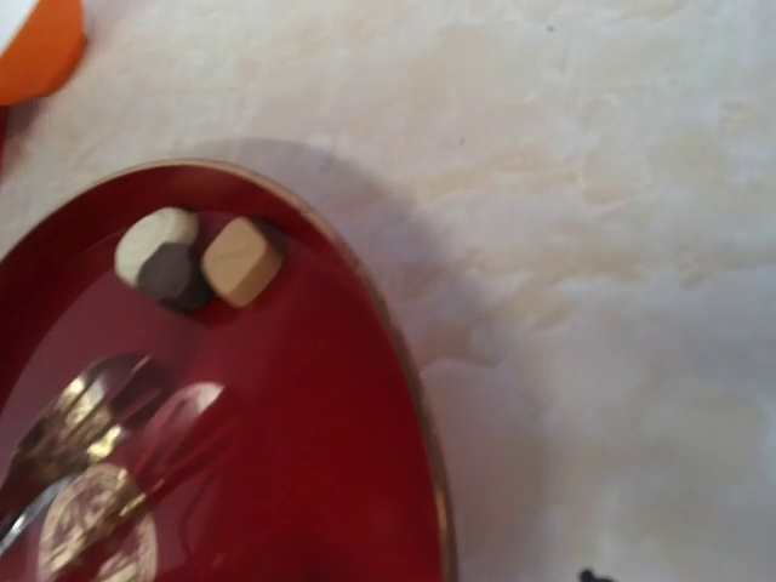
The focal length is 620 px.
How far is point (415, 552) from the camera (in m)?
0.15
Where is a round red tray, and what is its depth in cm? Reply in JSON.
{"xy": [327, 491], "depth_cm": 17.2}
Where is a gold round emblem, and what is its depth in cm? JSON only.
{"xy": [79, 506], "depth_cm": 21.9}
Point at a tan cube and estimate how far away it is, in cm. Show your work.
Position in the image: (240, 261)
Edge pixels: (215, 291), (263, 236)
Size in the image = sqrt((263 - 215)^2 + (291 - 236)^2) = 73 px
Real size ≈ 2.6 cm
Depth = focal length * real size / size in the image = 620 * 2.6 / 73 = 22.1 cm
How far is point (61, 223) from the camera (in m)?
0.26
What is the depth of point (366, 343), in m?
0.18
